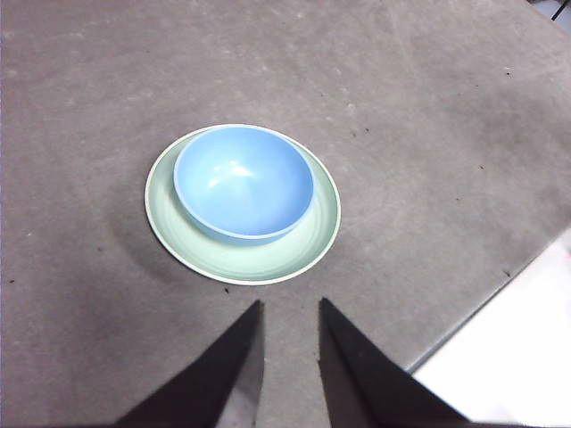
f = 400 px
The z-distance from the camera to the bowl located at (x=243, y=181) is 0.45 m.
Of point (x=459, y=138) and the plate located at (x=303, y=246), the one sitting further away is point (x=459, y=138).
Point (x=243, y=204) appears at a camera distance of 0.43 m.
